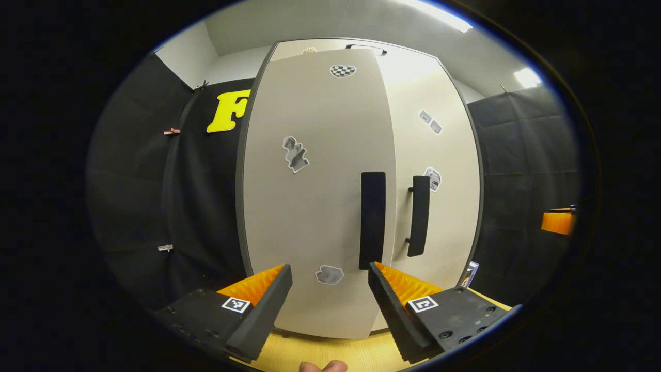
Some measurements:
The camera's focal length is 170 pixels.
Can you tell if point (360, 183) is more than 0.5 metres away from the camera? No
closest to cam between point (391, 164) and point (441, 152)? Point (391, 164)
Say how far point (441, 152) is from point (386, 142). Round it. About 0.15 metres
What's the distance to point (368, 106) from the camera position? Round it. About 0.23 metres
Which of these two is further from the camera: point (386, 142), point (259, 226)? Point (259, 226)
Let me check the distance from point (300, 124) to point (259, 226). Round it. About 0.21 metres
Point (300, 124) is how far from the camera? Round it. About 0.25 metres
